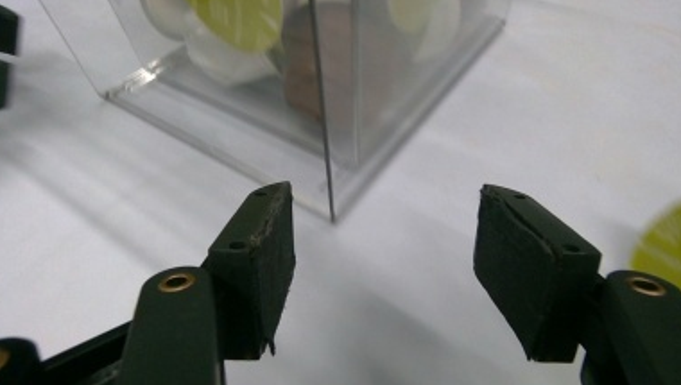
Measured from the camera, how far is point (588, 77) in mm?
209

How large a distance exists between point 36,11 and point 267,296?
0.315 m

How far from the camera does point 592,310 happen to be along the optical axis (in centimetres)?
6.7

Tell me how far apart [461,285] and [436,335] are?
2.1 cm

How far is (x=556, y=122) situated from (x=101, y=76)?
23.4cm

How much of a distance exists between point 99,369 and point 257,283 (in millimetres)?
27

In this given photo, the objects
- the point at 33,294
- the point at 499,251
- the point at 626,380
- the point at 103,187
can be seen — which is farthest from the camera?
the point at 103,187

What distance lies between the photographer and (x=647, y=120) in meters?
0.185

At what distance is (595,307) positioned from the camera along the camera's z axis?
0.067 m

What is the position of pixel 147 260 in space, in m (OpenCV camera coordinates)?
(-0.071, 0.025, 0.145)

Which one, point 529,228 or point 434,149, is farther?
point 434,149

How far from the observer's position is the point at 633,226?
0.146m

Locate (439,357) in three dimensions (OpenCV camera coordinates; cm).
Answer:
(3.1, 5.1, 11.8)

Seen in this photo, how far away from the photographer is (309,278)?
0.137 metres

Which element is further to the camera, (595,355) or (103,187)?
(103,187)

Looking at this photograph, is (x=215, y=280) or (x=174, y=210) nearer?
(x=215, y=280)

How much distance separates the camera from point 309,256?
0.470ft

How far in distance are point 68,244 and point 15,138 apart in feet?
0.263

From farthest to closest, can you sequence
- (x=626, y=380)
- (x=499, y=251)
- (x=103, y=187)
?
1. (x=103, y=187)
2. (x=499, y=251)
3. (x=626, y=380)

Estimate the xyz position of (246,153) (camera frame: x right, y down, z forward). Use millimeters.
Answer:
(-43, -18, 179)

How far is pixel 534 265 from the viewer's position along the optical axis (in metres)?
0.073

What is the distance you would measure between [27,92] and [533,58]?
0.922ft

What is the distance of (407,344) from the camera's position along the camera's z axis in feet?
0.397
